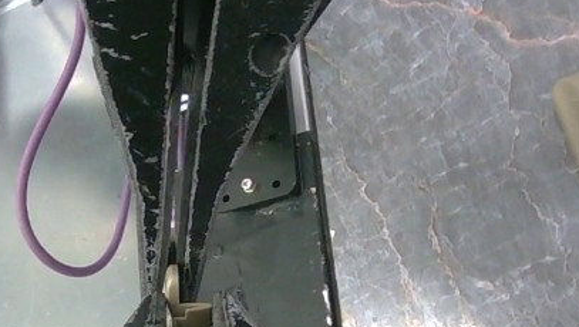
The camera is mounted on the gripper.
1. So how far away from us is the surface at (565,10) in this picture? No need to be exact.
It's about 426mm away.
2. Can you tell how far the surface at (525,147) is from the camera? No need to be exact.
It's roughly 393mm from the lens.
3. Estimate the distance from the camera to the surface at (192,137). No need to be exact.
Close to 134mm.
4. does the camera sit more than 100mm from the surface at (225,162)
yes
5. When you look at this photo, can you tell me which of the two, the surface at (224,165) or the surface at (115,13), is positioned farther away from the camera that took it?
The more distant is the surface at (224,165).
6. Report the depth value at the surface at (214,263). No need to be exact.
About 436mm.
